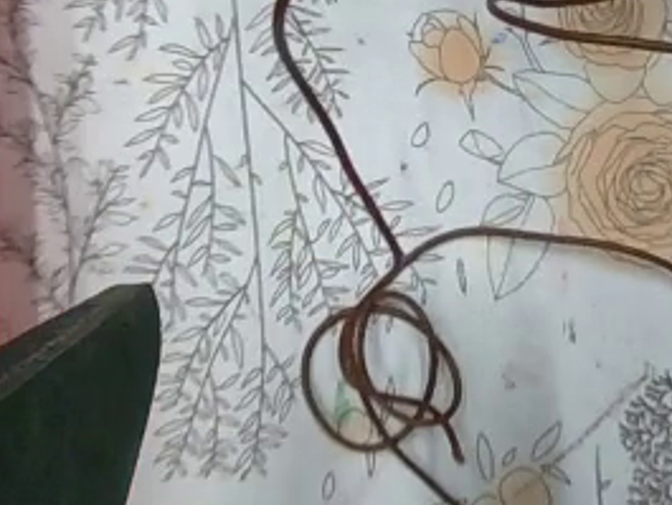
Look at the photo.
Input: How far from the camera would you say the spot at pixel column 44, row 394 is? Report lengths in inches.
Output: 4 in
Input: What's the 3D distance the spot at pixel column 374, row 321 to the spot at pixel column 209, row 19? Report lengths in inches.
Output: 3 in
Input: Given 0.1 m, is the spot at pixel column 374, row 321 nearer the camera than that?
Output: No
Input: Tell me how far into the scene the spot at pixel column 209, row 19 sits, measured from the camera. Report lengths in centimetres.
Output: 24 cm
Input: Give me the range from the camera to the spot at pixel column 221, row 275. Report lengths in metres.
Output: 0.24 m
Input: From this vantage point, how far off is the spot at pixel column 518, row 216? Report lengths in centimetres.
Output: 23 cm
